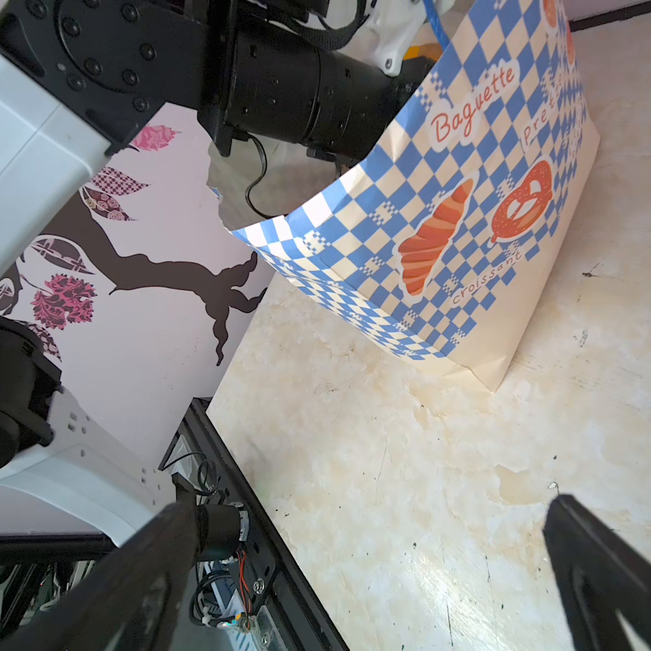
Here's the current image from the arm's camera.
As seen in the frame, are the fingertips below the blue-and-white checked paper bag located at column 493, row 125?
Yes.
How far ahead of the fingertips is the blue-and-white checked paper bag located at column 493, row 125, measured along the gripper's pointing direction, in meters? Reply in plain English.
Looking down the gripper's axis, the fingertips are behind the blue-and-white checked paper bag located at column 493, row 125 by 0.161 m.
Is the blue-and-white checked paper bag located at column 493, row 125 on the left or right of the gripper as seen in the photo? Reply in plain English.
To grasp the blue-and-white checked paper bag located at column 493, row 125, the jaws have to slide right.
